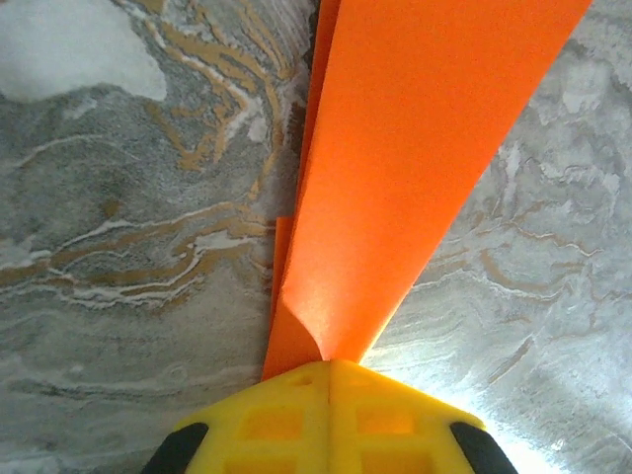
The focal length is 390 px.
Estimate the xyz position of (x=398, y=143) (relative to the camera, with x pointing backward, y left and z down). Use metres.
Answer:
(-0.077, -0.016, -0.019)

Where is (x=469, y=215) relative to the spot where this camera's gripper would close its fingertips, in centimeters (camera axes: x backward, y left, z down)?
(-1.3, -3.9, -4.1)

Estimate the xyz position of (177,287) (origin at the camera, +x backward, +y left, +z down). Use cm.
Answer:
(-7.1, 2.6, 0.9)

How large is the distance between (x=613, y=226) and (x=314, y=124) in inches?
5.46

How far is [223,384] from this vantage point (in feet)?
0.265

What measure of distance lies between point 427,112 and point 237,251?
0.047 metres

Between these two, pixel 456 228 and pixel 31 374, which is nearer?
pixel 31 374

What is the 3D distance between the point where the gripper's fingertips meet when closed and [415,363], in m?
0.031

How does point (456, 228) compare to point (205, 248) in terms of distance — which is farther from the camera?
point (456, 228)

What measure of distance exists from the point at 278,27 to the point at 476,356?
0.111 meters

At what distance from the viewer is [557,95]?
11.2 centimetres

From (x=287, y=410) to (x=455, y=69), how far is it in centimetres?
7.2

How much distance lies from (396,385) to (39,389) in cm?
6.3

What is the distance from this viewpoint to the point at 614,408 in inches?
7.87

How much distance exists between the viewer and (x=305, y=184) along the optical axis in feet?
0.245

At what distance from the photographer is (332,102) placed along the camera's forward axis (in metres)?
0.070

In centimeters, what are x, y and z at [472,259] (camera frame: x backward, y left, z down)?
(-11.1, -4.4, 0.6)

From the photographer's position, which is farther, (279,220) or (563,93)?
(563,93)

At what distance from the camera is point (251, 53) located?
6.7 centimetres

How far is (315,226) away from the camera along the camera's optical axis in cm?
7.7

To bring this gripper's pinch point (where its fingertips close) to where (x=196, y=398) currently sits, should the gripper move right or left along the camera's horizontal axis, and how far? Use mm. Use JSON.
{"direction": "left", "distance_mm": 27}

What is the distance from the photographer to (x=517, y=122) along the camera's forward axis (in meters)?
0.106

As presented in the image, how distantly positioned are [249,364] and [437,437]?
0.136 feet

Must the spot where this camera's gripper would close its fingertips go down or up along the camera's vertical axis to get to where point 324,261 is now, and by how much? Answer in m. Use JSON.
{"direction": "up", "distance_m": 0.030}

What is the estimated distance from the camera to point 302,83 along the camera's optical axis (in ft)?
0.239
